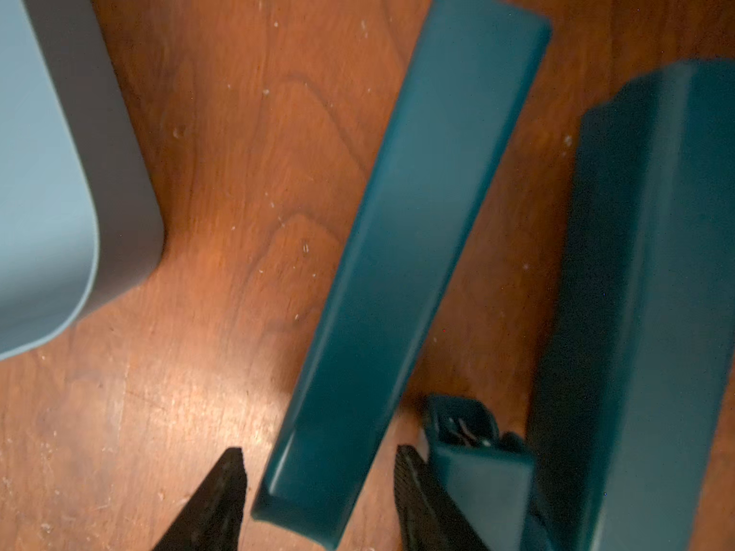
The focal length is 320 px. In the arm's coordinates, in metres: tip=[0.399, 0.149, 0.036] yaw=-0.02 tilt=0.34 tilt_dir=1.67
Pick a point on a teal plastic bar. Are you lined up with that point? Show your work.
Teal plastic bar: at (401, 251)
Where the gripper would land: (329, 470)
Error right in the image ≈ 0.018 m
Error up in the image ≈ 0.060 m
Image right, in the arm's axes = (cos(yaw), sin(yaw)) = (cos(-0.02), sin(-0.02)) = (1.000, -0.020)
Image up, in the arm's axes = (-sin(yaw), cos(yaw)) = (0.020, 1.000)
Move = error right * image right + error up * image up = 0.018 * (1.000, -0.020) + 0.060 * (0.020, 1.000) = (0.019, 0.060) m
Target = tip + move = (0.399, 0.149) + (0.019, 0.060) = (0.418, 0.209) m
Distance to move = sqrt(0.019^2 + 0.060^2) = 0.063 m
Lined up (within 0.02 m)? 0.063 >= 0.02, so no
